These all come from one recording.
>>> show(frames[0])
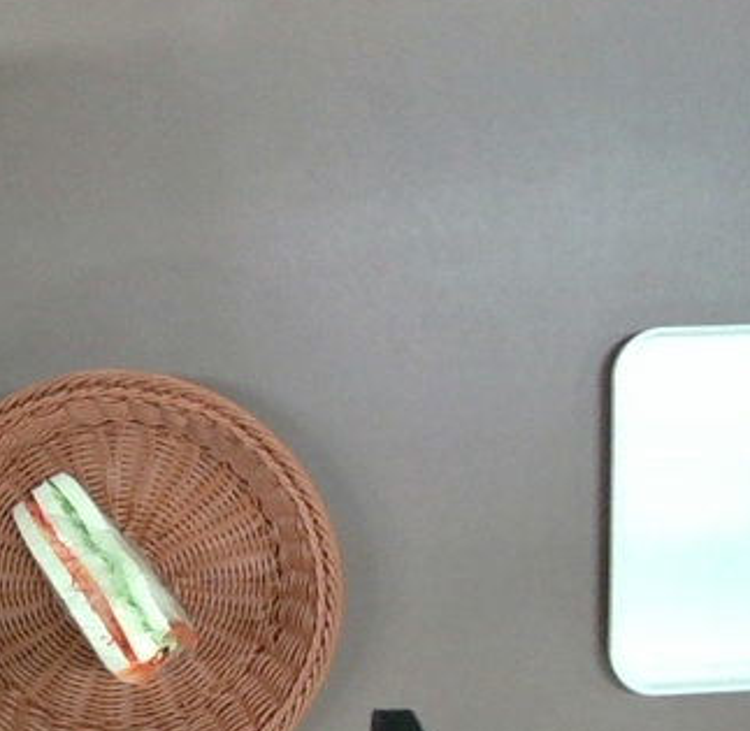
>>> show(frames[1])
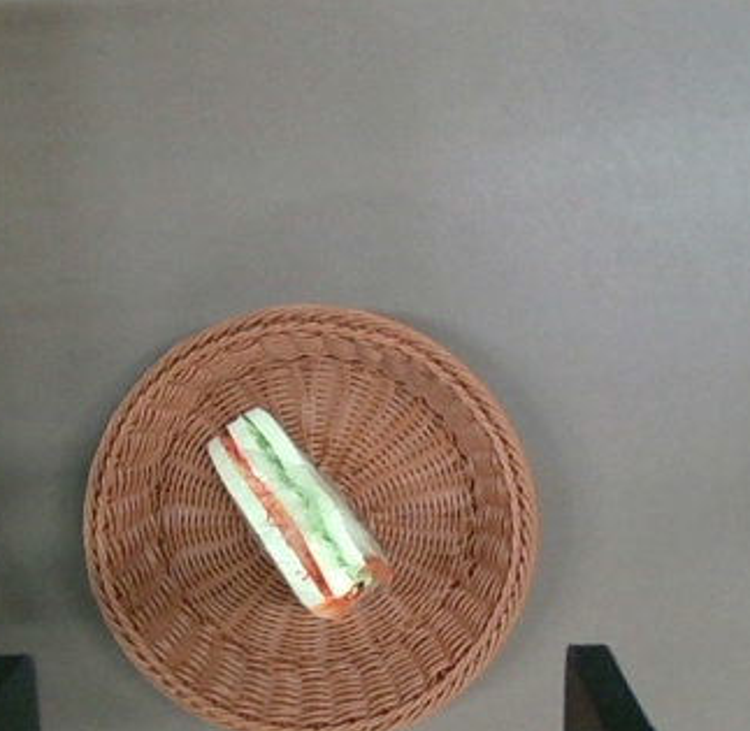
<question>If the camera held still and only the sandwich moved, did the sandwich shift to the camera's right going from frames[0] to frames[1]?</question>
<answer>yes</answer>
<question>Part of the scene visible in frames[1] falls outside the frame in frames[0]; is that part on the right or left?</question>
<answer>left</answer>
